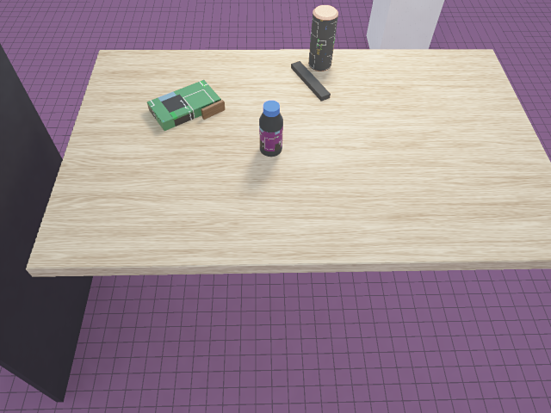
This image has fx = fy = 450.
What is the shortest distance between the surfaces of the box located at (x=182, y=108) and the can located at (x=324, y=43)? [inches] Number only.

9

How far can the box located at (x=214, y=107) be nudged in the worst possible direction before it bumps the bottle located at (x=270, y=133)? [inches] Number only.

5

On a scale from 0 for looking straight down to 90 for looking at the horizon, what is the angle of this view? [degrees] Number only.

36

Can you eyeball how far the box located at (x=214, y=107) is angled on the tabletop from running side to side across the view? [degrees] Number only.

36

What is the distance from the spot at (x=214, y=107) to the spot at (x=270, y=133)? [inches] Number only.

7

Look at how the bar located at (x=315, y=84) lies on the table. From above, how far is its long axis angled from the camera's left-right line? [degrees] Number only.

61

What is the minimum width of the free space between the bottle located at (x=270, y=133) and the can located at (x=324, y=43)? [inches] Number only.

9

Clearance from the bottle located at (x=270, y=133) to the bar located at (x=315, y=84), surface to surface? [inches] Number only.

6

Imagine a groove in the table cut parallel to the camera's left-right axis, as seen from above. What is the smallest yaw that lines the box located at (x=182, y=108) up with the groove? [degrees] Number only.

34

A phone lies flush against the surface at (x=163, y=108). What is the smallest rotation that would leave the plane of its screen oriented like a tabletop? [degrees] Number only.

0

